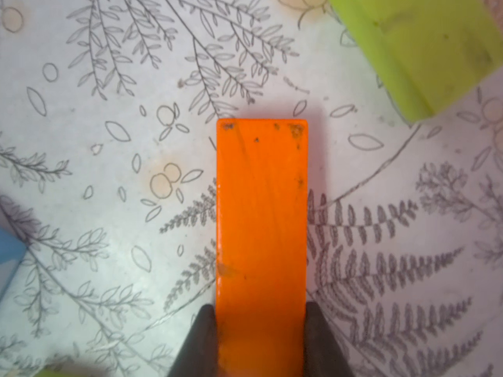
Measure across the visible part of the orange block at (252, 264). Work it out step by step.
Real size ≈ 2.8 cm
Edges: (216, 264), (307, 265)
Size in pixels = √((307 − 216)² + (265 − 264)²) = 91 px
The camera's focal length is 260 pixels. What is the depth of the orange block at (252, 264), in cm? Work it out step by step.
Depth = focal length × real size / size in pixels = 260 × 2.8 / 91 = 8.0 cm
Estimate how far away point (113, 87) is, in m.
0.097
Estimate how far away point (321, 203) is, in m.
0.097
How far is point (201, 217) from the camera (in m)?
0.099
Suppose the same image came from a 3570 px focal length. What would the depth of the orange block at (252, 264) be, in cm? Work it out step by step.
Depth = focal length × real size / size in pixels = 3570 × 2.8 / 91 = 109.8 cm
